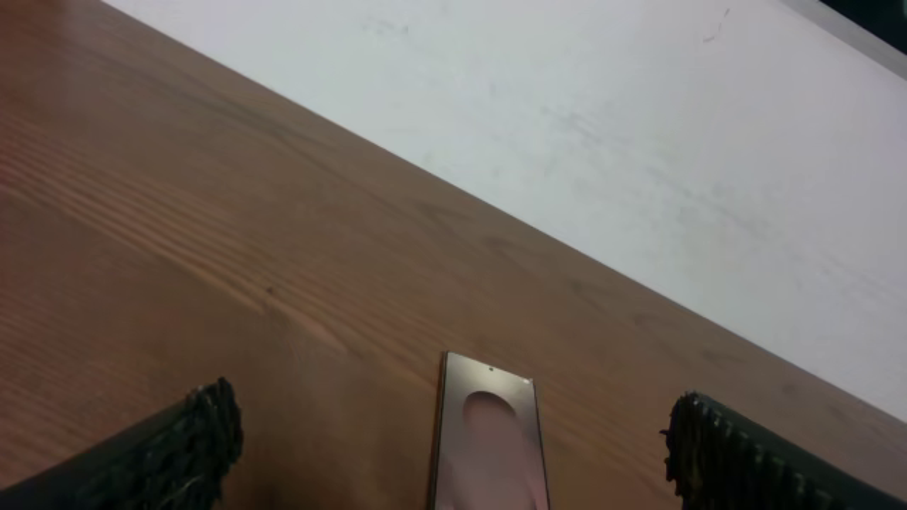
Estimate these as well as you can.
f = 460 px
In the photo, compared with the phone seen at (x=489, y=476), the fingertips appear higher.
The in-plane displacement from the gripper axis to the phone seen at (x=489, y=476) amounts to 2.1 cm right and 17.7 cm down.
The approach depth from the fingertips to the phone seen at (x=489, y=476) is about 12.5 cm.
